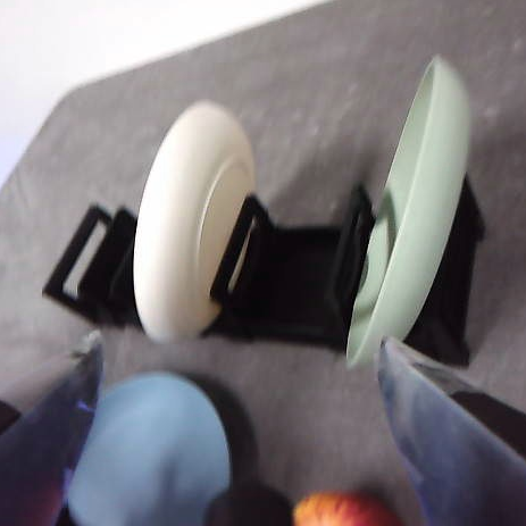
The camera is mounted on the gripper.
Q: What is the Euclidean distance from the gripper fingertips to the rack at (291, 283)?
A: 33.6 centimetres.
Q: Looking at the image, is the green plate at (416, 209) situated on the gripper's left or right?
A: Right.
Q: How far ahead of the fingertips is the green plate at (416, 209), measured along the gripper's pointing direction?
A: 11.2 centimetres.
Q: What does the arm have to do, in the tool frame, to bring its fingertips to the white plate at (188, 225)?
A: Left: 3.6 centimetres, down: 3.6 centimetres, forward: 21.4 centimetres.
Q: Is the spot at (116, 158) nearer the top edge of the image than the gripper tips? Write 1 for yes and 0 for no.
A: 1.
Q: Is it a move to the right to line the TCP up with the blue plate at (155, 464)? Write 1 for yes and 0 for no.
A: 0
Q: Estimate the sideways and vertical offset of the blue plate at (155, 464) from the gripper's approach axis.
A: Left: 7.2 centimetres, down: 25.0 centimetres.
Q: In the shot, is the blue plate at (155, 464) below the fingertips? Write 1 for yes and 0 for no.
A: 1.
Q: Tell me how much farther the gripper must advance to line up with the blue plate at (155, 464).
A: 22.3 centimetres.
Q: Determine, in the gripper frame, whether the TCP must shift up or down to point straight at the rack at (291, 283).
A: Down.
